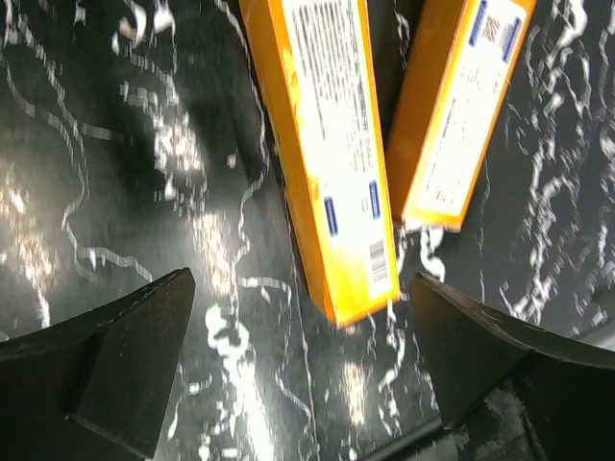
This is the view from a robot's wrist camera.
How much lateral travel brings the tool tip in line with the box at <310, 50>? Tell me briefly.
0.2 cm to the right or so.
How far past the fingertips, in the pointing direction, is the box at <310, 50>? Tell me briefly.
8.8 cm along the approach axis.
